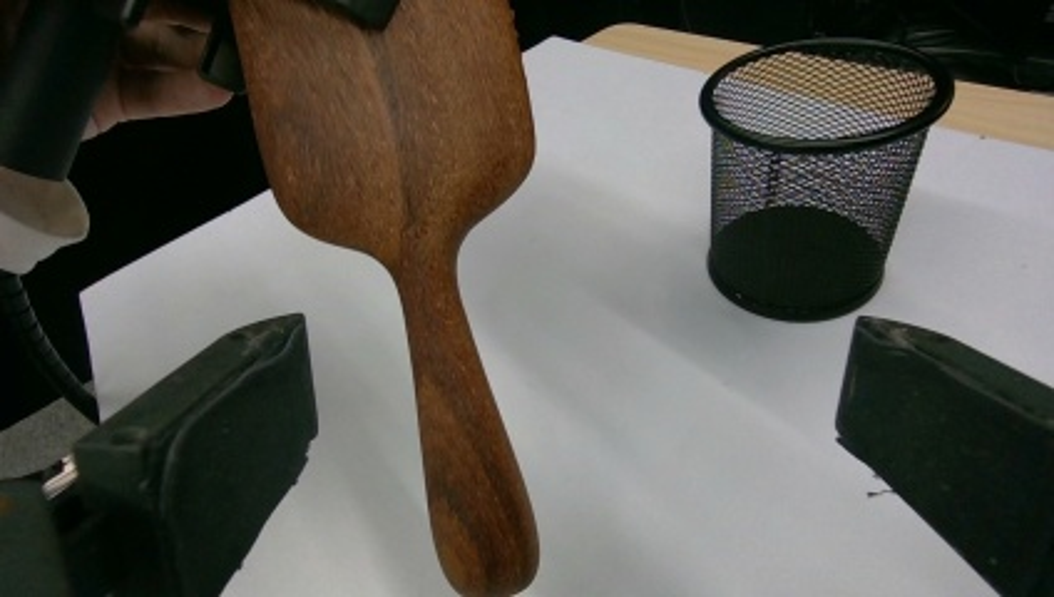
Suppose a fan blew on the cup from the side that faces away from the centre of the picture. Which way would it get pushed, left or right?
Options: left | right
left
Suppose scene points in front of the lens get negative z values. Which object's z is the maximum of the two, the handle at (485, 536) or the cup?
Options: the handle | the cup
the handle
Putting the cup and the handle in a lunchbox without changing their sideways order in the image, on which side does the handle end up: right or left?
Options: right | left
left
Were the photo printed and hung upside down on a wall, which of the cup or the handle would be seen nearer the ceiling?
Options: the cup | the handle
the handle
With equal real widths, which would appear wider in the image: the handle or the cup?
Options: the handle | the cup
the handle
